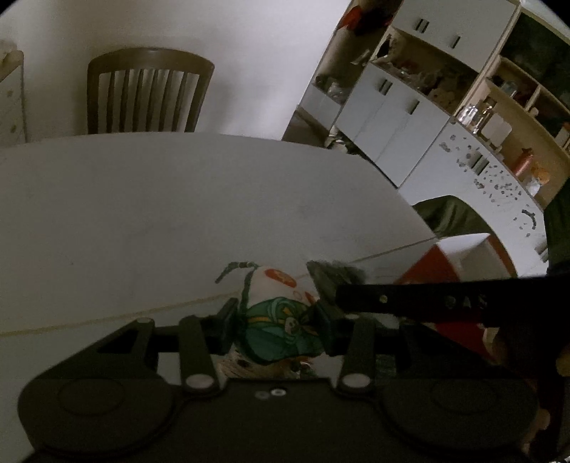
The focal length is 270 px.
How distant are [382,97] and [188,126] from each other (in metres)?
1.775

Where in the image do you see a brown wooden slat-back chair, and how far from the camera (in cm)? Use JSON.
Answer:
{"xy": [148, 93], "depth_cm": 72.8}

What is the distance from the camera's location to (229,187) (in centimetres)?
33.5

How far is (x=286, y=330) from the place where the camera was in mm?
119

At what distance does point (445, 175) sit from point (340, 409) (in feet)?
6.681

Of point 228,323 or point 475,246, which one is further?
point 475,246

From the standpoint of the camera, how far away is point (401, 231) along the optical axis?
0.438 m

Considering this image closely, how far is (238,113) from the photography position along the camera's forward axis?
1072 mm

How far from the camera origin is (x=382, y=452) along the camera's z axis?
35 millimetres

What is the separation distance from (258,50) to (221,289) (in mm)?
1015

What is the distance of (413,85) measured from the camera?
5.650ft

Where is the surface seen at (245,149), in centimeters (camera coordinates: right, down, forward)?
(-5.8, -14.9, 40.9)

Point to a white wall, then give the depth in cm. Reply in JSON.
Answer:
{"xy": [249, 53], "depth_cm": 85.7}

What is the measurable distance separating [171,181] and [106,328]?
0.194 meters

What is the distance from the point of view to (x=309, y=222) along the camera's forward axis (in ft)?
1.156

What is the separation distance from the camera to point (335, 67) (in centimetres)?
232.9

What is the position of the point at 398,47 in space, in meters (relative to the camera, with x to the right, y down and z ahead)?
(1.091, -1.818, 1.817)

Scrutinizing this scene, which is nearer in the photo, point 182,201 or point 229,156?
point 182,201

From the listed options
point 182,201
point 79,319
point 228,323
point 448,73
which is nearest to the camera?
point 228,323

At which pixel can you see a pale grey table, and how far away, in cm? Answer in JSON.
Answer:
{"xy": [178, 214], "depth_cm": 27.5}
